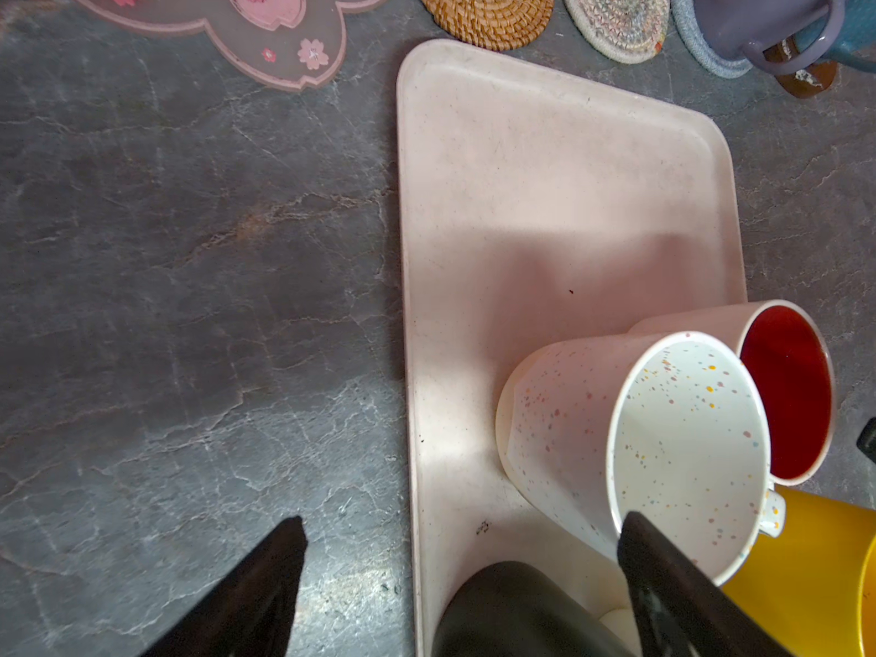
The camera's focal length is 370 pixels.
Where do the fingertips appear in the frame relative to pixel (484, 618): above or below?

Above

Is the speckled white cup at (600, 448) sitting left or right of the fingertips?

Right

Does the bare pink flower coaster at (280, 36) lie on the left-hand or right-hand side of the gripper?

Left

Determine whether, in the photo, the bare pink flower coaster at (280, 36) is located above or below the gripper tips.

Above

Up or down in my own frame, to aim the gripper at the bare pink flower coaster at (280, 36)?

Up

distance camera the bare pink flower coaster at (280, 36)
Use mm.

186 mm

